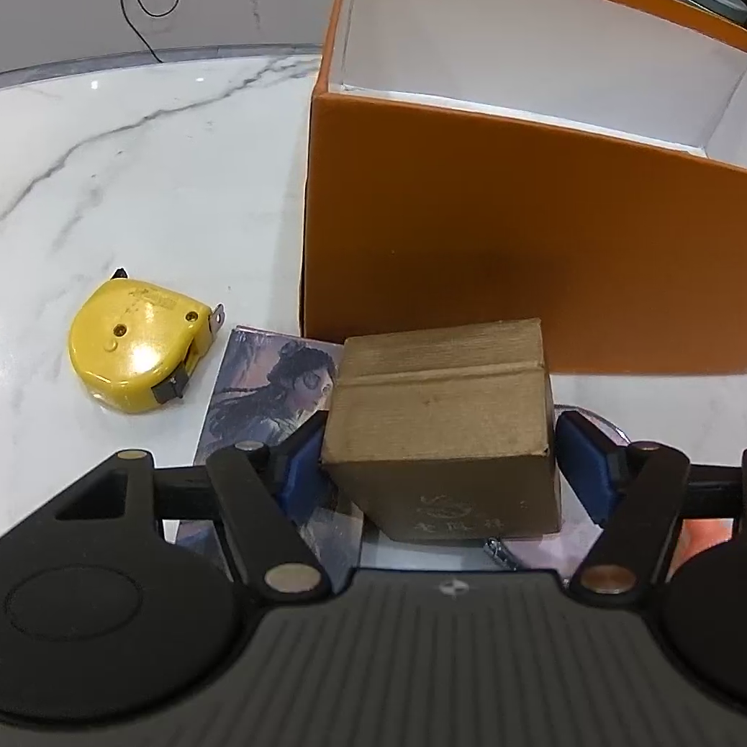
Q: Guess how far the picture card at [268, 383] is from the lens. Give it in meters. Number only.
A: 0.17
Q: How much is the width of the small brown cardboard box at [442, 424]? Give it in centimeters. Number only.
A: 6
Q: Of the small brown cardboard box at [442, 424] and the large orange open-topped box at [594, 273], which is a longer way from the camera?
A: large orange open-topped box
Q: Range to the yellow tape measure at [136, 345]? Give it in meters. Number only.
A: 0.17
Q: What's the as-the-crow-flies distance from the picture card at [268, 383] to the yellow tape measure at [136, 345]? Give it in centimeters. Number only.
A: 5
